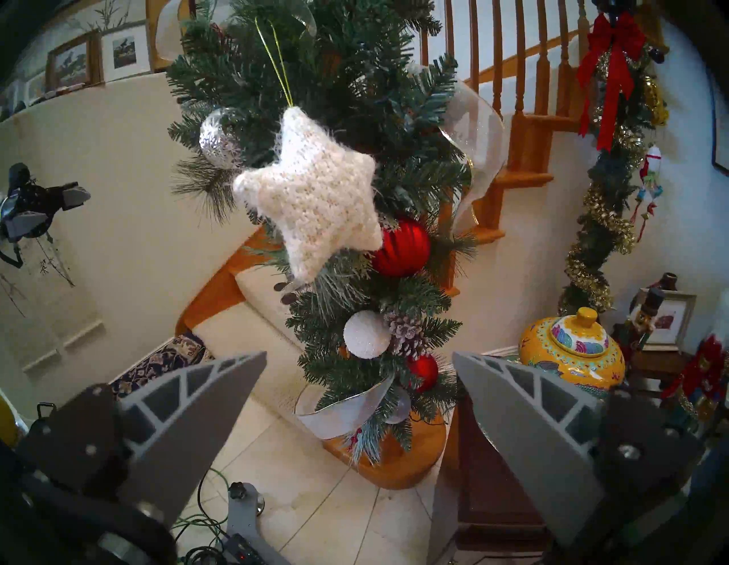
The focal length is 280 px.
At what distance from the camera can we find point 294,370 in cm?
131.9

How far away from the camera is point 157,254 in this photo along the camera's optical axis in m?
1.359

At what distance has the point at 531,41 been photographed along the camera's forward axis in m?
0.722

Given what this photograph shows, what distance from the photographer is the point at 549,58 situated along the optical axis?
0.755 metres

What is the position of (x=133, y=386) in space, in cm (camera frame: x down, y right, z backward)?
(54.6, -115.4, -123.5)

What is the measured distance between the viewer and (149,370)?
132.9 cm

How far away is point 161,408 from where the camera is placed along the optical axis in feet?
0.207

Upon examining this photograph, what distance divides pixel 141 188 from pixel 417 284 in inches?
59.63

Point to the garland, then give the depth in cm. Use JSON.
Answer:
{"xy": [347, 90], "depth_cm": 26.9}

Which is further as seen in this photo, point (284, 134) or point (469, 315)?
point (469, 315)

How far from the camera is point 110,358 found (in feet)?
4.099

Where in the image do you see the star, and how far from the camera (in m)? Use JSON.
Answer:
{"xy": [311, 197], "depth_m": 0.178}

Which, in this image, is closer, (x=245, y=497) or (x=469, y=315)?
(x=245, y=497)

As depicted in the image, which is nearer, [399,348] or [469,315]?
[399,348]

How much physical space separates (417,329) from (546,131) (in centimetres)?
90.9

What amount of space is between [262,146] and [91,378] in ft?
5.575

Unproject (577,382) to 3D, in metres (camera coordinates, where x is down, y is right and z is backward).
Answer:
(0.127, 0.267, -0.301)

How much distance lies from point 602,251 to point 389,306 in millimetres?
906

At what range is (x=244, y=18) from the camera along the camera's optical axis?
24.5 centimetres
